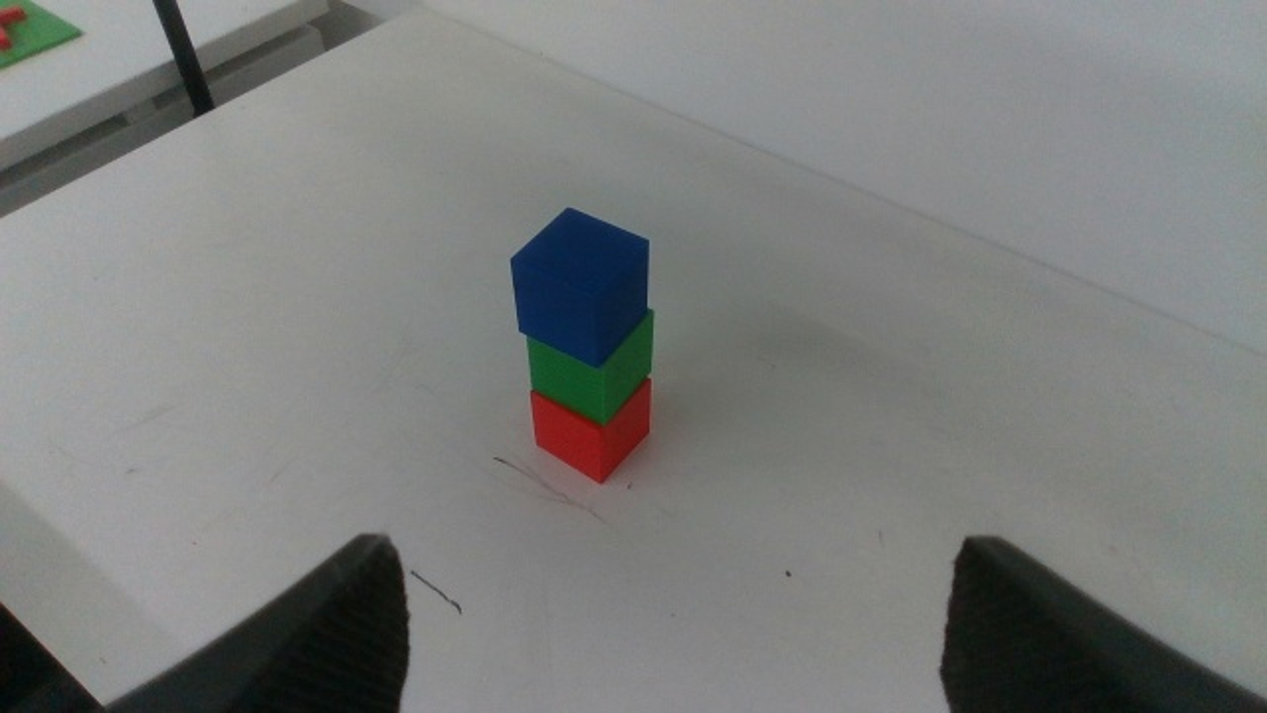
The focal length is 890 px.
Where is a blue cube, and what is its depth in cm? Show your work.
Location: (579, 268)
Edges: (514, 254), (643, 314)
Size in pixels = √((643 − 514)² + (314 − 254)²) = 142 px
Real size ≈ 7.4 cm
Distance = focal length × real size / size in pixels = 890 × 7.4 / 142 = 46.4 cm
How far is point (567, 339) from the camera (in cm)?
45.3
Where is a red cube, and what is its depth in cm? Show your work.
Location: (590, 446)
Edges: (538, 441), (648, 427)
Size in pixels = √((648 − 538)² + (441 − 427)²) = 111 px
Real size ≈ 6.7 cm
Distance = focal length × real size / size in pixels = 890 × 6.7 / 111 = 53.7 cm
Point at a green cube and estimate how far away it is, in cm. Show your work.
Location: (590, 389)
Edges: (533, 389), (651, 361)
Size in pixels = √((651 − 533)² + (389 − 361)²) = 121 px
Real size ≈ 6.8 cm
Distance = focal length × real size / size in pixels = 890 × 6.8 / 121 = 50.0 cm
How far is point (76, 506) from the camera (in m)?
0.52
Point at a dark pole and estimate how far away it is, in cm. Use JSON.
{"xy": [183, 38], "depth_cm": 82.4}
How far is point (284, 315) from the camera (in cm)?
62.2
